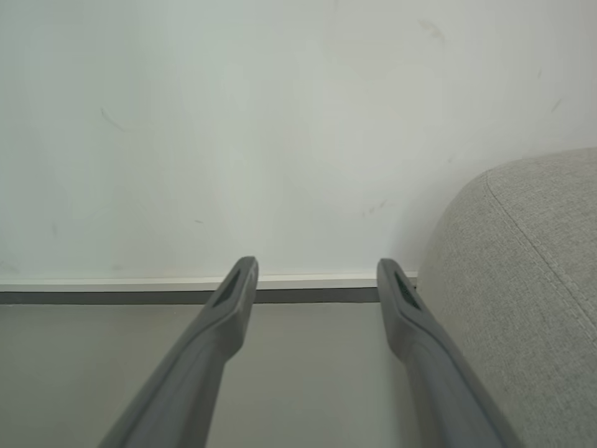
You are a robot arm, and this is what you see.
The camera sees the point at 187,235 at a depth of 53.5 centimeters.
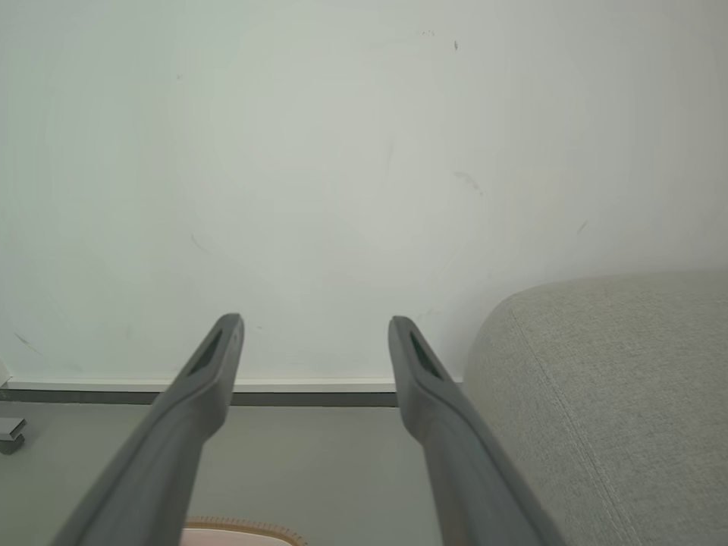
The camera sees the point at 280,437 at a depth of 67.3 centimeters.
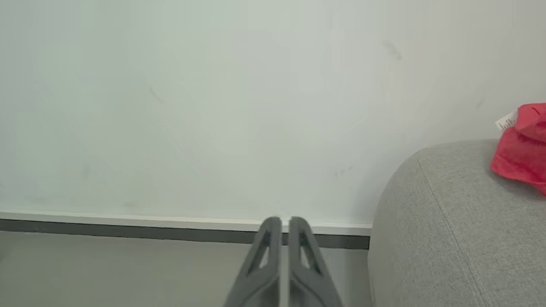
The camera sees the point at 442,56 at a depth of 52.6 centimeters.
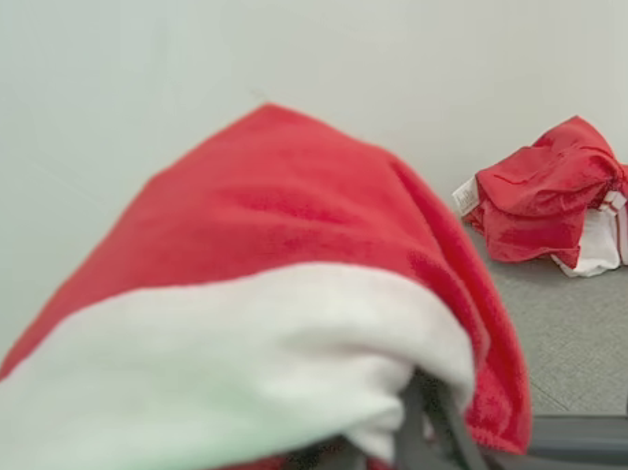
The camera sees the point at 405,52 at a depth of 76.1 centimeters.
